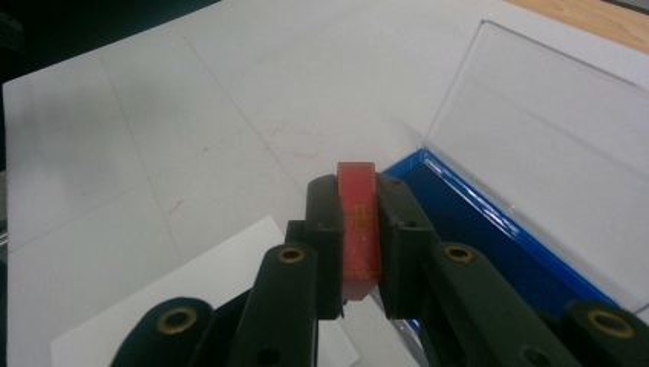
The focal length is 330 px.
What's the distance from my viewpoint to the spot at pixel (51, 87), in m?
Maybe 0.358 metres.
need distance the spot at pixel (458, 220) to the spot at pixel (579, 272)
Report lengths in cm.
roughly 6.8 centimetres
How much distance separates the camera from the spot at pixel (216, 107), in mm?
That's 303 millimetres.
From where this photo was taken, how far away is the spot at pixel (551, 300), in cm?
The depth is 15.9 centimetres.
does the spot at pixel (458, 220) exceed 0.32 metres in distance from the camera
No.
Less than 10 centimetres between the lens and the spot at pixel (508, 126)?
No.
